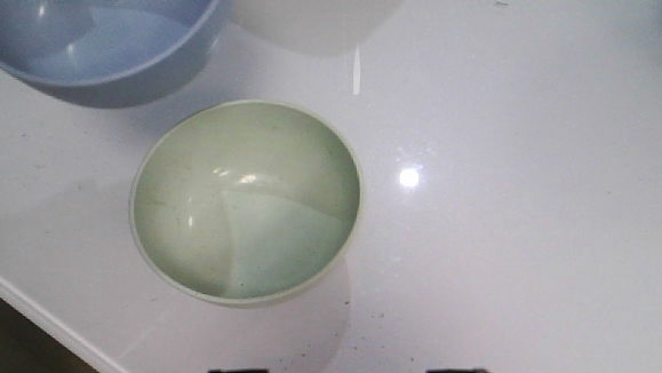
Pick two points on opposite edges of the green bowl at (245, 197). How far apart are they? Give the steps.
Real span ≈ 12.7 cm
Opposite edges: (130, 203), (358, 203)
Span in pixels = 358 − 130 = 228 px
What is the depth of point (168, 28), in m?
0.344
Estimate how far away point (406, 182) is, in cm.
39.2
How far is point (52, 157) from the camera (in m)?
0.404
